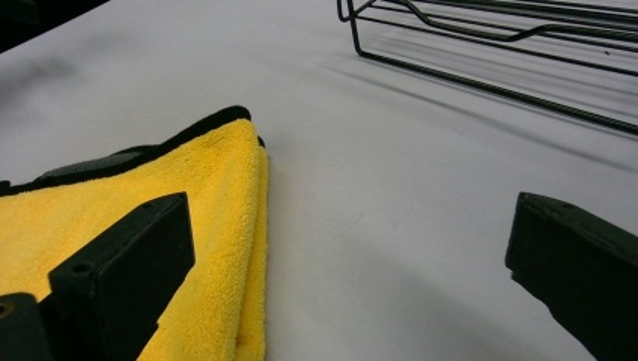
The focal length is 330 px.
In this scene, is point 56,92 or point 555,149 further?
point 56,92

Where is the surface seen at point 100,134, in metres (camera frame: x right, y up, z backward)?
(-0.191, 0.040, -0.284)

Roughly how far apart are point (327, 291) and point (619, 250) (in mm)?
111

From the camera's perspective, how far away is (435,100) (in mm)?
218

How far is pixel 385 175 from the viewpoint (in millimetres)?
187

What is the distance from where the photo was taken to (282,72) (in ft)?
0.921

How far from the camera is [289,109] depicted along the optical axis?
247 mm

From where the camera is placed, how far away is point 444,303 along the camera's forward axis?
13.7 centimetres

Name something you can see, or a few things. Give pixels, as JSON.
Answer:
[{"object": "cloth", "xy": [193, 196]}]

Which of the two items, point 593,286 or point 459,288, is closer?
point 593,286

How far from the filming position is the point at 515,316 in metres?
0.127

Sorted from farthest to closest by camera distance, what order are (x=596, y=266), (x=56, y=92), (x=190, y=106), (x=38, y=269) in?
(x=56, y=92) → (x=190, y=106) → (x=38, y=269) → (x=596, y=266)

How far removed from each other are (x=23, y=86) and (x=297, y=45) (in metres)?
0.349

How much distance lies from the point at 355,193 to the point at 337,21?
211 millimetres

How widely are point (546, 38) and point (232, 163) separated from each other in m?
0.238

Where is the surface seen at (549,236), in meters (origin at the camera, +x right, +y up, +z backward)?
(0.052, -0.013, -0.074)

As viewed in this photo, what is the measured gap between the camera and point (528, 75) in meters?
0.213

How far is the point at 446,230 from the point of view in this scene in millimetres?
157
